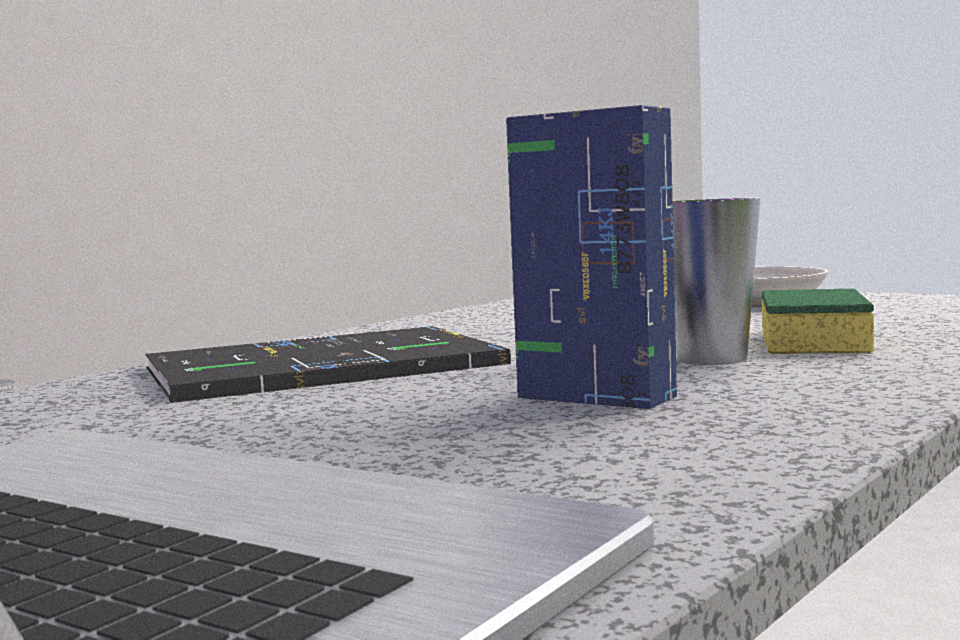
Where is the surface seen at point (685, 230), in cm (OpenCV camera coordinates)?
(14.1, -6.2, 72.6)

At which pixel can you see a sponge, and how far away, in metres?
(817, 321), 0.762 metres

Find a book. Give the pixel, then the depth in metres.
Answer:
(317, 362), 0.756 metres

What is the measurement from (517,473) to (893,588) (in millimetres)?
1967

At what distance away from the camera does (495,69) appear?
16.152ft

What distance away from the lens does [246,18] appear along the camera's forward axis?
4.011 meters

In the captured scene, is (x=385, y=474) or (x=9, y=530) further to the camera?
(x=385, y=474)

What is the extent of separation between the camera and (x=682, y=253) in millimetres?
732

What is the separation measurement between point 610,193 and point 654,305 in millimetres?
69

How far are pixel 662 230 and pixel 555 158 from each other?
7.5cm

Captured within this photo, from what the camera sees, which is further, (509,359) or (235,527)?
(509,359)

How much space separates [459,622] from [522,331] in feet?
1.202

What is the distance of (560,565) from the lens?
32.8 cm

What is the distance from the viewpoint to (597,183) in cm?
60.4

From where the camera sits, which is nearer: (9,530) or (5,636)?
(5,636)

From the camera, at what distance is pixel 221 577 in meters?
0.328

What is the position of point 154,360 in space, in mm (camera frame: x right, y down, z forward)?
(-247, 31, 801)

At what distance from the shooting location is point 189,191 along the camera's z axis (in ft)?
12.764

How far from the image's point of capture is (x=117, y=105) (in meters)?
3.684
